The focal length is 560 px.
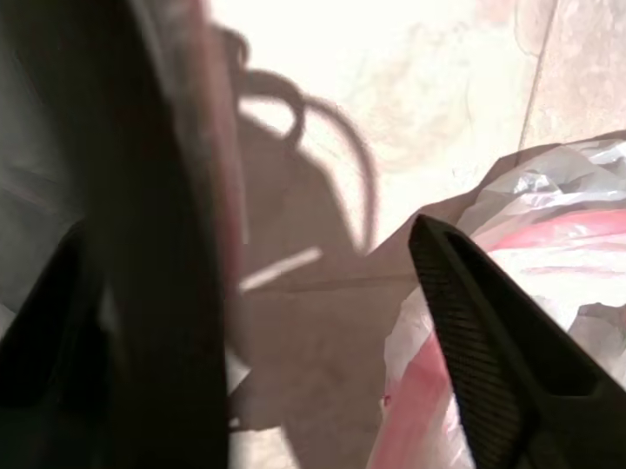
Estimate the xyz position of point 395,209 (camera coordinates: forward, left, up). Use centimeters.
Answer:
(41.1, -5.7, 1.8)

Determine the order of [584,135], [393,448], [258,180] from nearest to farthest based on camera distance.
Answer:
[393,448], [258,180], [584,135]

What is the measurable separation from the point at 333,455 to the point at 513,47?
358 millimetres

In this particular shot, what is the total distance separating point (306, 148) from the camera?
1.214 ft

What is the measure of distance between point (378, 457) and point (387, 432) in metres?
0.01

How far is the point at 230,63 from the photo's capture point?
0.33 metres

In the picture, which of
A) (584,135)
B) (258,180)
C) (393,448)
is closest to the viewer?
(393,448)

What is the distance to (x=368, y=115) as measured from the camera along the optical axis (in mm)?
373

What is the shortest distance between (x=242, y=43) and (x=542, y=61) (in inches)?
7.91

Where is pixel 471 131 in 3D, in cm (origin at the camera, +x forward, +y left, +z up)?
(40.1, -10.6, 7.0)

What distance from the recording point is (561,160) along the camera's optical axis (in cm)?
40.6

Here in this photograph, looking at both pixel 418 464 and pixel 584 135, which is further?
pixel 584 135

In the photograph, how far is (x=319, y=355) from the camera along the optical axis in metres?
0.45

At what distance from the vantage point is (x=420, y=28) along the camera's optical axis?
1.174 feet

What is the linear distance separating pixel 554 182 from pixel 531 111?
0.05 m

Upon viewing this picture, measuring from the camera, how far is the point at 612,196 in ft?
1.27

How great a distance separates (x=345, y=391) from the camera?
0.47 metres

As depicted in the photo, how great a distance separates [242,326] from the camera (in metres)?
0.41

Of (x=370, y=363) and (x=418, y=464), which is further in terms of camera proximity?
(x=370, y=363)

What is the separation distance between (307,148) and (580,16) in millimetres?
192

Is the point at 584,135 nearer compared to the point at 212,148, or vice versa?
the point at 212,148

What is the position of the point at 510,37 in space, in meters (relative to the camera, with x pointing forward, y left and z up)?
(0.379, -0.123, 0.125)

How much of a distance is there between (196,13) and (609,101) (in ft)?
0.96
